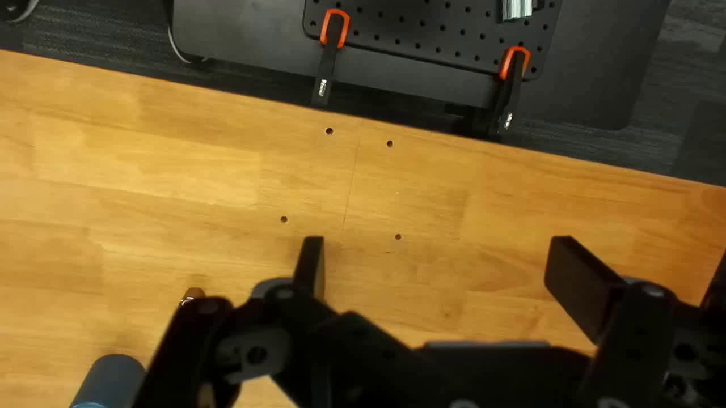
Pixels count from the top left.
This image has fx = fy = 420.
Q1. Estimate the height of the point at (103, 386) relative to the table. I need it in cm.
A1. About 5.4 centimeters.

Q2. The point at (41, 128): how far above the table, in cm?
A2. About 0.0 centimeters.

